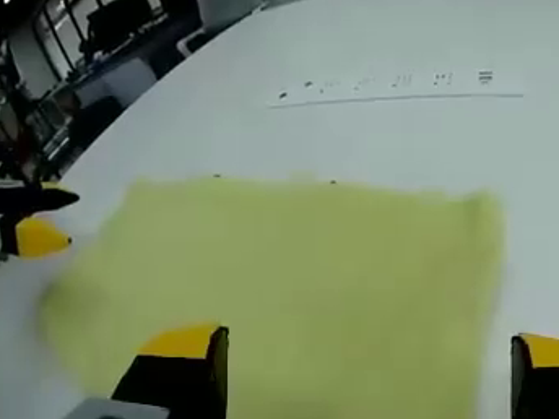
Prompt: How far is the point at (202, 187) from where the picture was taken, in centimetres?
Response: 32

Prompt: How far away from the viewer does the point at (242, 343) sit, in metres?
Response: 0.19

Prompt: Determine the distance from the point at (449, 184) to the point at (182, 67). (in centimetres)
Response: 75

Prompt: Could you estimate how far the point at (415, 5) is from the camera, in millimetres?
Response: 500

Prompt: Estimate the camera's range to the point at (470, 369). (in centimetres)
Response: 12

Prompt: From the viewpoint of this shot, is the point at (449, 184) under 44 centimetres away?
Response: yes

